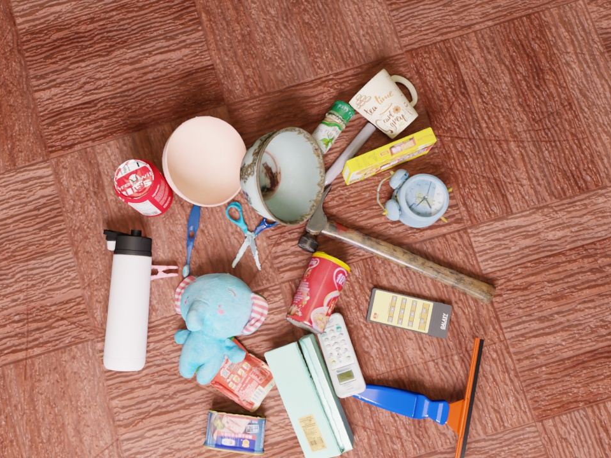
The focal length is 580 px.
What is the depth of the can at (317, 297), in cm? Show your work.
Edges: (333, 256), (303, 328)
Physical size parallel to the image plane: about 12.8 cm
Size in pixels = sqrt((333 - 303)^2 + (328 - 256)^2) = 78 px
Distance from the camera = focal length * physical size / size in pixels = 580 * 12.8 / 78 = 95.2 cm
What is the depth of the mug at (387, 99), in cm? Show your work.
Edges: (367, 82), (409, 124)
Physical size parallel to the image plane: about 10.3 cm
Size in pixels = sqrt((409 - 367)^2 + (124 - 82)^2) = 59 px
Distance from the camera = focal length * physical size / size in pixels = 580 * 10.3 / 59 = 101.3 cm
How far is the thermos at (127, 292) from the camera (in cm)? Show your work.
Edges: (131, 229), (130, 371)
Physical size parallel to the image plane: about 23.9 cm
Size in pixels = sqrt((131 - 130)^2 + (371 - 229)^2) = 142 px
Distance from the camera = focal length * physical size / size in pixels = 580 * 23.9 / 142 = 97.6 cm
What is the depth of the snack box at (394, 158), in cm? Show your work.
Edges: (342, 174), (435, 137)
Physical size parallel to the image plane: about 17.0 cm
Size in pixels = sqrt((435 - 342)^2 + (174 - 137)^2) = 100 px
Distance from the camera = focal length * physical size / size in pixels = 580 * 17.0 / 100 = 98.6 cm
